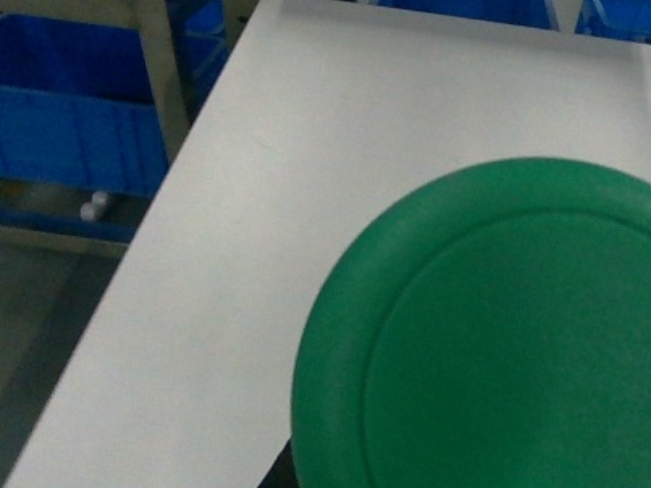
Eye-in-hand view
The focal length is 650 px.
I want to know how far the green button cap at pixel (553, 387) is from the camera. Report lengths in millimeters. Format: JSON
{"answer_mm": 64}

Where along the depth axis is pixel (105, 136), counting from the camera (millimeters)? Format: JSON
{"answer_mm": 1028}

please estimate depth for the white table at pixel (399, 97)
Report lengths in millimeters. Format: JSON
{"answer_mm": 484}

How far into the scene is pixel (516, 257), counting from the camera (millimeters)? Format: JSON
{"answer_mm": 65}

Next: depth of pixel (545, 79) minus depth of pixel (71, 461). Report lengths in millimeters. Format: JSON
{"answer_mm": 199}

